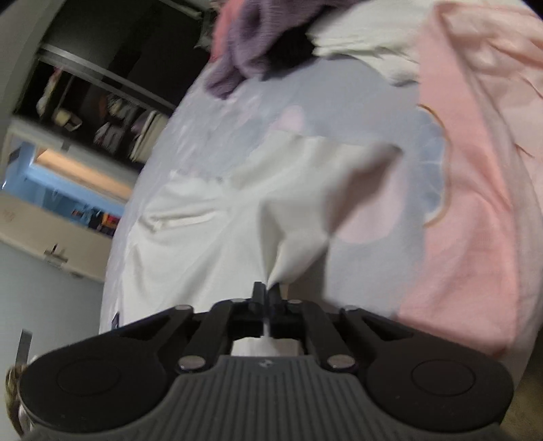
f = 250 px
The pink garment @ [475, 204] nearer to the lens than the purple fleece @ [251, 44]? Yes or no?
yes
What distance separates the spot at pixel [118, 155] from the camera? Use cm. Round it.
238 cm
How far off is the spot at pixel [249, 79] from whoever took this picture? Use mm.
458 mm
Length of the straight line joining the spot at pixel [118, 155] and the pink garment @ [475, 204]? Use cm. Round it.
301 cm
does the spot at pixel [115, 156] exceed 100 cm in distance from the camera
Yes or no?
yes
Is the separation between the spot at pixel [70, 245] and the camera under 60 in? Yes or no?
no
